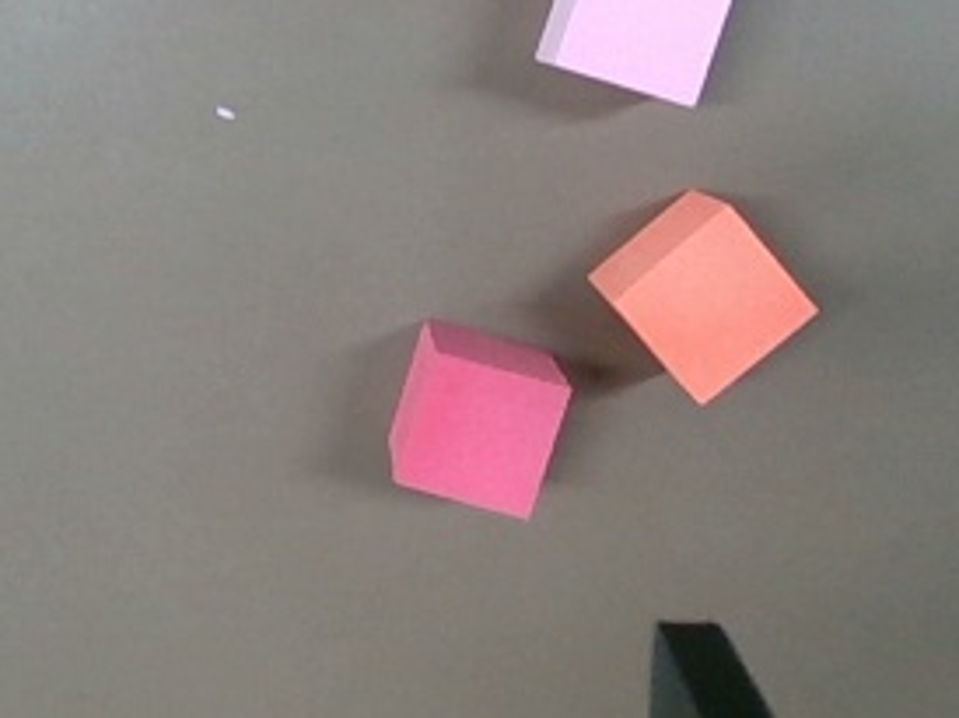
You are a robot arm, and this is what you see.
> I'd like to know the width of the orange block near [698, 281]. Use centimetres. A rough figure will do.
approximately 6 centimetres
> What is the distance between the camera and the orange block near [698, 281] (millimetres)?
approximately 561 millimetres
